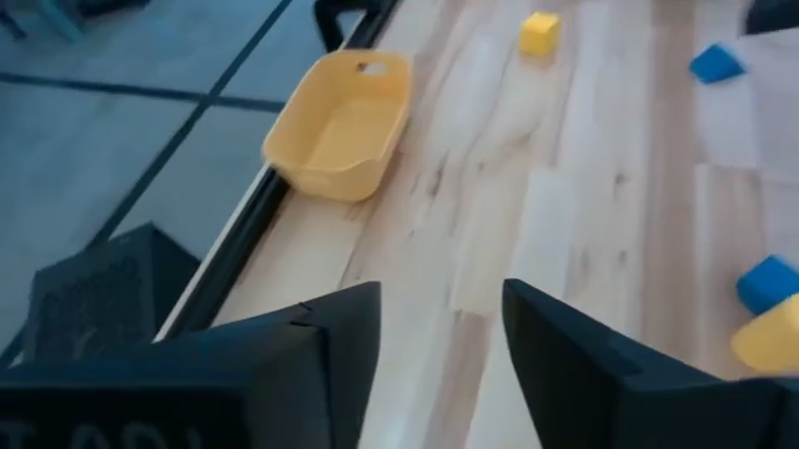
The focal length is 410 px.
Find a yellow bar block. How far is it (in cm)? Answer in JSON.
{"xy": [539, 33], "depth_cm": 42.8}
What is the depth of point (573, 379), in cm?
6.8
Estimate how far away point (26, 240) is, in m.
1.70
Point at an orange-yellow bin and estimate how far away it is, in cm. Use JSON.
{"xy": [337, 130], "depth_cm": 43.8}
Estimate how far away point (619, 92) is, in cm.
39.8
